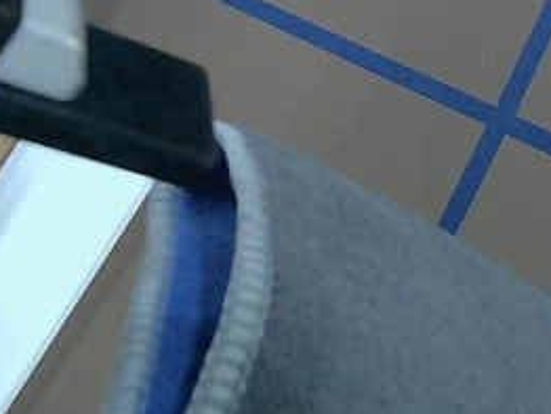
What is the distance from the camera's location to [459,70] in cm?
47.0

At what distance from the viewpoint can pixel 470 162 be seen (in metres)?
0.46

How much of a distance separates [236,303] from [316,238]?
2.0 cm

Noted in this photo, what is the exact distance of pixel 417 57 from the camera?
0.48 metres

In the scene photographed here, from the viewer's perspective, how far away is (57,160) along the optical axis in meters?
0.53

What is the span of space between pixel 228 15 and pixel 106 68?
33.4 centimetres

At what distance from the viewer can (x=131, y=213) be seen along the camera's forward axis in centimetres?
51.4

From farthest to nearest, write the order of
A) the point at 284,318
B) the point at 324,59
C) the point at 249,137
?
the point at 324,59, the point at 249,137, the point at 284,318

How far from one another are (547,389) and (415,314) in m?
0.04

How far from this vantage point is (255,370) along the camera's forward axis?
0.16 meters

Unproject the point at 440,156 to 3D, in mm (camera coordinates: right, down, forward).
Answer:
(80, -24, 469)

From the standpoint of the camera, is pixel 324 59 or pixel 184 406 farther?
pixel 324 59

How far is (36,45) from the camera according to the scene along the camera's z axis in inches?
6.54

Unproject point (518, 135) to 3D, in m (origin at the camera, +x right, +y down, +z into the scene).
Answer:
(0.116, -0.034, 0.458)

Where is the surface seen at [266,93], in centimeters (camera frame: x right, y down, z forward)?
(-0.5, -5.9, 49.9)

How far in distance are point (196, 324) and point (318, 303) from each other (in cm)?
2.2

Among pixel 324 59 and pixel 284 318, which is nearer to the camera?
pixel 284 318

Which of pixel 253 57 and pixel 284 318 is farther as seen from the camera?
pixel 253 57

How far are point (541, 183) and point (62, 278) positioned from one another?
0.820 ft

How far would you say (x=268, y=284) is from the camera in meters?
0.16

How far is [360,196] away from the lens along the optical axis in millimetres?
188

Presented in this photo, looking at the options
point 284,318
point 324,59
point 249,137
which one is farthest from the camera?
point 324,59

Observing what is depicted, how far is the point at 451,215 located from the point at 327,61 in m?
0.10
